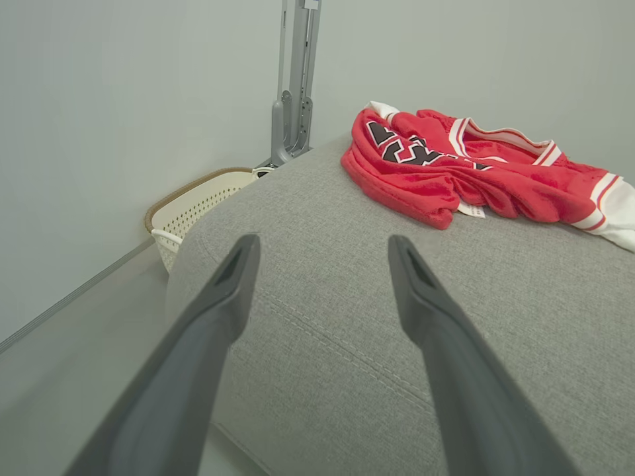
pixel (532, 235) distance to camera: 27.1 centimetres
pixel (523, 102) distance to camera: 67.7 centimetres
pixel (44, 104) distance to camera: 34.8 centimetres
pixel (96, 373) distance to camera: 40.7 centimetres
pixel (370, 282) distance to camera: 22.5 centimetres
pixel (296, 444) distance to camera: 22.1 centimetres
